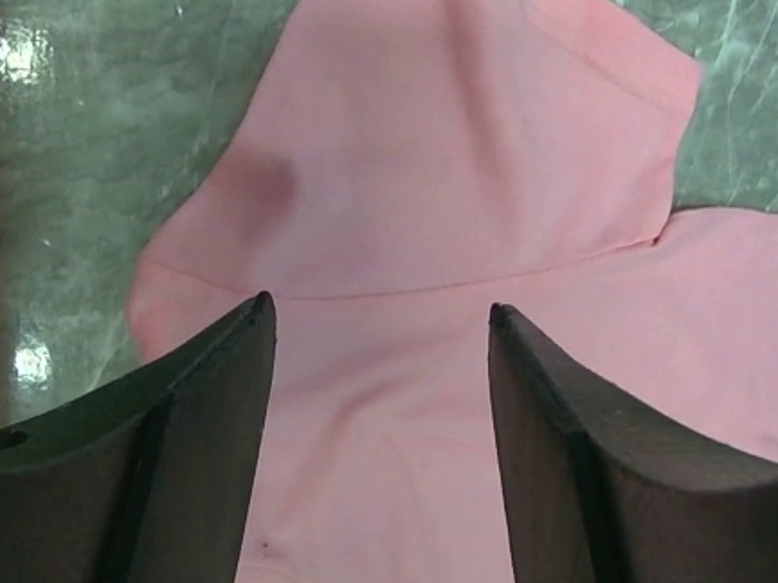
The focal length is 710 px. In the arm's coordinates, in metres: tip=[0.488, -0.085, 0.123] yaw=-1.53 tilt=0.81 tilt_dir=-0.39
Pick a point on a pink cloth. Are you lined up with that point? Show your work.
Pink cloth: at (456, 143)
Going straight down, the gripper lands at: (269, 236)
Offset right in the image ≈ 0.070 m
Offset up in the image ≈ 0.032 m
Image right, in the arm's axes = (cos(yaw), sin(yaw)) = (cos(-1.53), sin(-1.53)) = (0.041, -0.999)
Image up, in the arm's axes = (-sin(yaw), cos(yaw)) = (0.999, 0.041)
Move = offset right × image right + offset up × image up = 0.070 × (0.041, -0.999) + 0.032 × (0.999, 0.041) = (0.035, -0.069) m
Goal = tip + move = (0.488, -0.085) + (0.035, -0.069) = (0.523, -0.154) m
Distance to move = √(0.035² + (-0.069)²) = 0.077 m
Lined up (within 0.02 m)? 0.077 ≥ 0.02, so no
